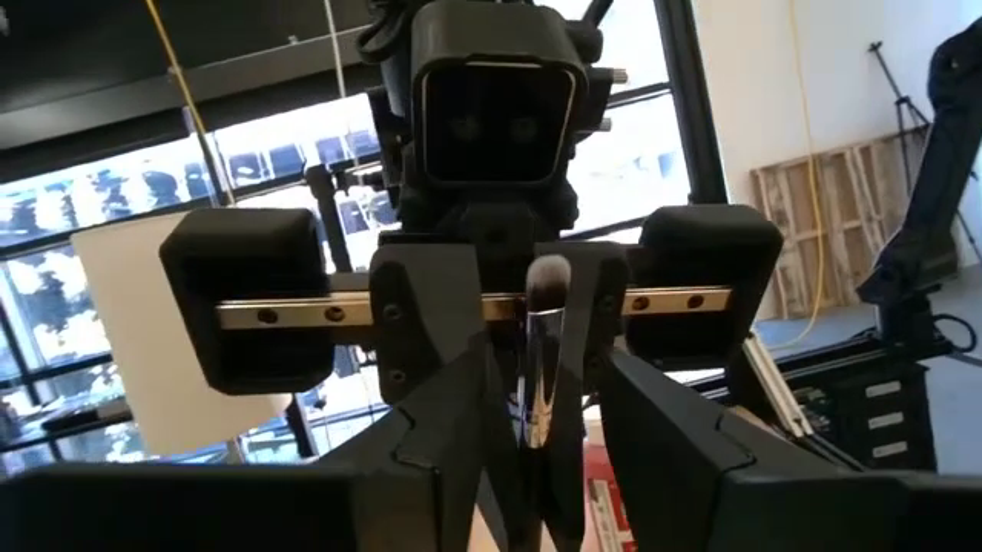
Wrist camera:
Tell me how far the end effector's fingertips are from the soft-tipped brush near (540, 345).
5 millimetres

